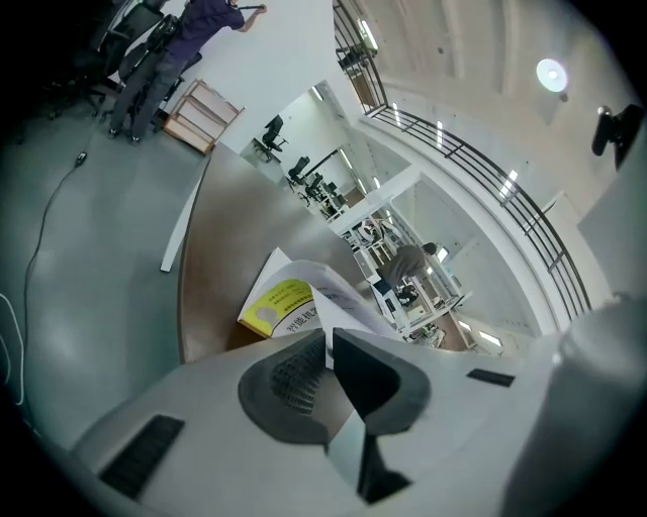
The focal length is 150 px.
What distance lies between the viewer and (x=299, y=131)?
3.92 m

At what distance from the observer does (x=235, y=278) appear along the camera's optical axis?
20.8 centimetres

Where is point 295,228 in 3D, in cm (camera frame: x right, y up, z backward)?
(-10.2, 9.3, -51.3)

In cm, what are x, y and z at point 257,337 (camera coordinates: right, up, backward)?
(-9.1, -11.0, -18.0)

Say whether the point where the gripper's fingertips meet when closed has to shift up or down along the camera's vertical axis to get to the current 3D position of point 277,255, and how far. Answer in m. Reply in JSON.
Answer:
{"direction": "up", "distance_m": 0.053}

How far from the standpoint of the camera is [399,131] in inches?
99.77

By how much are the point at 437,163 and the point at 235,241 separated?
3.14 meters

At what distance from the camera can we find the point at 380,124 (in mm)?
2843

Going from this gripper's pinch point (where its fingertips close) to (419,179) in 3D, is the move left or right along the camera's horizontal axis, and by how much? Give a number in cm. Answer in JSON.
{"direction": "right", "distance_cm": 172.6}

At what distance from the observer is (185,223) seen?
0.51 metres

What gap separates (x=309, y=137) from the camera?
4222 millimetres

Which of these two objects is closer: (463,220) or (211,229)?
(211,229)

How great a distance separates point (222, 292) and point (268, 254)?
142mm

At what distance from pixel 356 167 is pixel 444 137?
3313mm

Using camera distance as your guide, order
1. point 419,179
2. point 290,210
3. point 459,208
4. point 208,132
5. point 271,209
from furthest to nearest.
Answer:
point 419,179 > point 459,208 > point 208,132 > point 290,210 > point 271,209

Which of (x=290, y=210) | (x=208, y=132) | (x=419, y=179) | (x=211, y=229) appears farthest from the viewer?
(x=419, y=179)

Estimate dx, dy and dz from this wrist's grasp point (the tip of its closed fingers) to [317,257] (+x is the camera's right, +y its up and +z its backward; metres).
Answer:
(-0.034, 0.046, -0.414)

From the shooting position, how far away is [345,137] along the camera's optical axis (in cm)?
467.0

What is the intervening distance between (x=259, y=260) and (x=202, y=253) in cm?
10.7

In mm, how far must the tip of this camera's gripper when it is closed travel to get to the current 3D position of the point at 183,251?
211

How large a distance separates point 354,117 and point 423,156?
2.36 meters

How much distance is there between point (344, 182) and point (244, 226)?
19.846 feet

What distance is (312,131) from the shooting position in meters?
4.08

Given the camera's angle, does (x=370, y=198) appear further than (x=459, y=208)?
Yes

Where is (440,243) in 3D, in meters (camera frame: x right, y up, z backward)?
(3.337, 0.349, -3.826)

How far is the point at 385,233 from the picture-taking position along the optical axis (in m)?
2.37

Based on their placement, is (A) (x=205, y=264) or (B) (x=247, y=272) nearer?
(A) (x=205, y=264)
